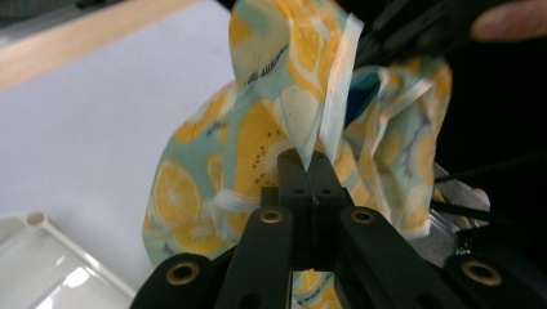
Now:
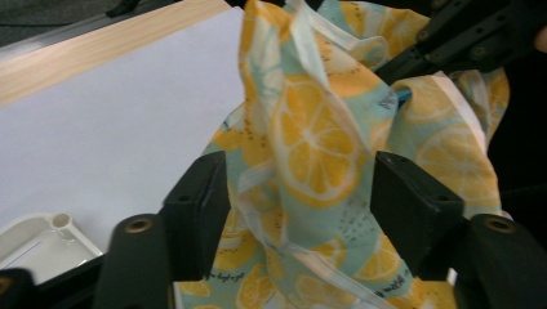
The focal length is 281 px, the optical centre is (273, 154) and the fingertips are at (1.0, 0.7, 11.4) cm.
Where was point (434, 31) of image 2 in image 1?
[388, 18]
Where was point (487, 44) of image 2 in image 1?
[431, 32]
